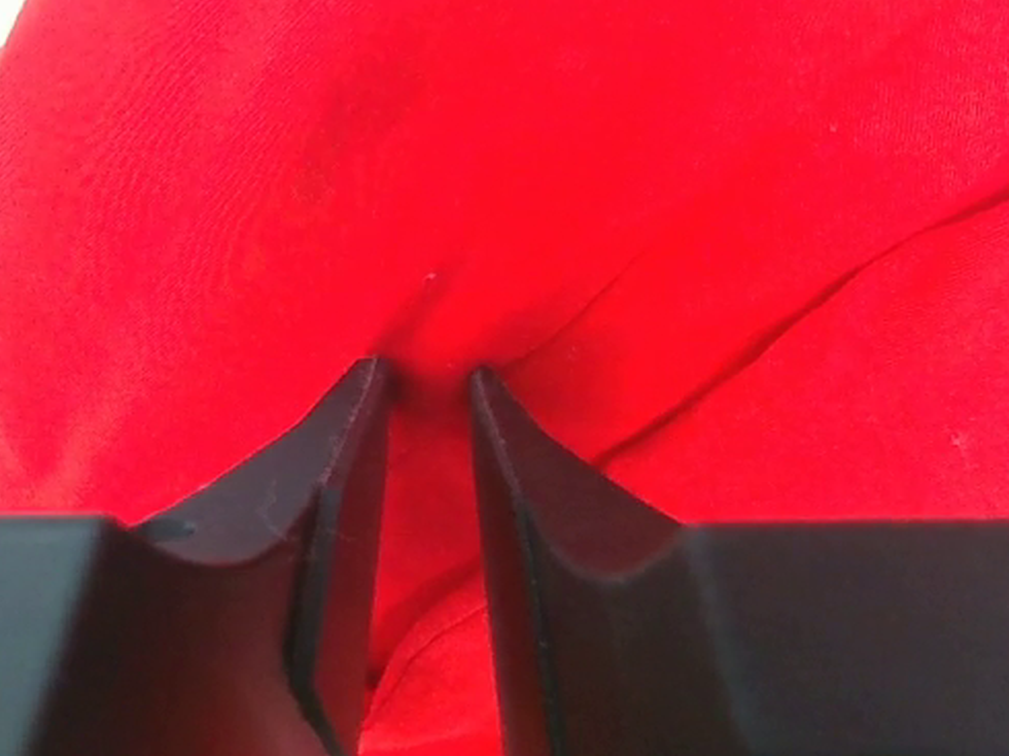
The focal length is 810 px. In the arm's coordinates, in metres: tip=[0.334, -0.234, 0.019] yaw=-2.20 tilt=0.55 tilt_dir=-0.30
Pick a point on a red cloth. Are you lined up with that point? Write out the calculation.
Red cloth: pixel (674, 101)
Spot straight below the gripper: (423, 381)
Offset right in the picture ≈ 0.039 m
Offset up in the picture ≈ 0.053 m
Picture right, in the arm's axes = (cos(yaw), sin(yaw)) = (cos(-2.20), sin(-2.20)) = (-0.589, -0.808)
Picture up, in the arm's axes = (-sin(yaw), cos(yaw)) = (0.808, -0.589)
Move = offset right * picture right + offset up * picture up = 0.039 * (-0.589, -0.808) + 0.053 * (0.808, -0.589) = (0.020, -0.063) m
New position = tip + move = (0.334, -0.234) + (0.020, -0.063) = (0.354, -0.297) m
Length of the move = sqrt(0.020^2 + (-0.063)^2) = 0.066 m
Lined up (within 0.02 m)? 0.066 >= 0.02, so no
